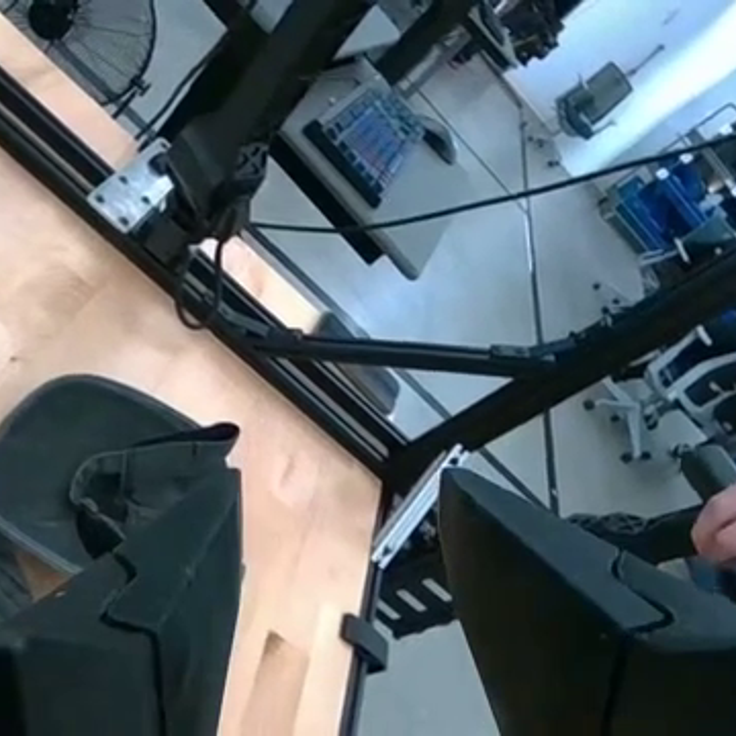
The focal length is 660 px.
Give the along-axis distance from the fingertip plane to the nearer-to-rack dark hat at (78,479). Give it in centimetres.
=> 33.2
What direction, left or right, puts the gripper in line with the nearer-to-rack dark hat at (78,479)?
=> left
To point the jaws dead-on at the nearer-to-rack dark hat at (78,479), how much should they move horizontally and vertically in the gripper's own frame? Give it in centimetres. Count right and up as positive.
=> -15.7, -18.2
